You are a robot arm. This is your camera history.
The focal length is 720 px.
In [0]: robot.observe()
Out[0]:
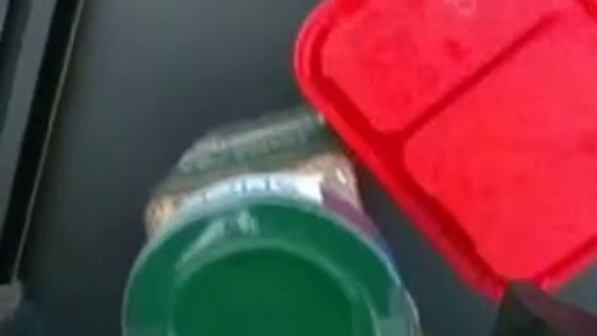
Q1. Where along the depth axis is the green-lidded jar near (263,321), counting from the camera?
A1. 110 millimetres

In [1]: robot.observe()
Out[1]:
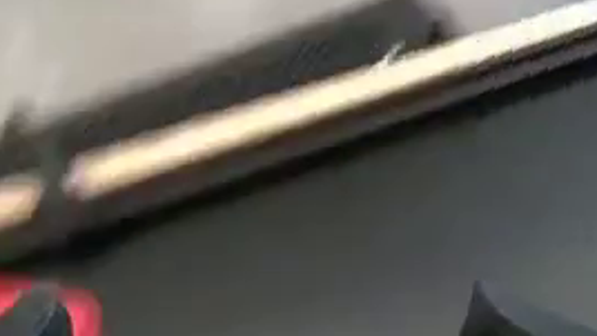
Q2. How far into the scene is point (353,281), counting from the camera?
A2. 374 millimetres

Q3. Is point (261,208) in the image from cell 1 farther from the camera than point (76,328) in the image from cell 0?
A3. yes

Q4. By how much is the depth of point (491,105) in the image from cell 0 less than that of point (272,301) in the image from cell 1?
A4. 231 millimetres

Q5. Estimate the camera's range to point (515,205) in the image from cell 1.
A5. 409 millimetres

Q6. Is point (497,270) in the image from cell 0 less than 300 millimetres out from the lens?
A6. yes

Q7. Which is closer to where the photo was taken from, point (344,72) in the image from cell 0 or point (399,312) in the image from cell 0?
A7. point (399,312) in the image from cell 0

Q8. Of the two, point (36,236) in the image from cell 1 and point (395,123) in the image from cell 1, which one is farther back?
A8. point (395,123) in the image from cell 1

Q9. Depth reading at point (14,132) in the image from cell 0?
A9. 202 millimetres

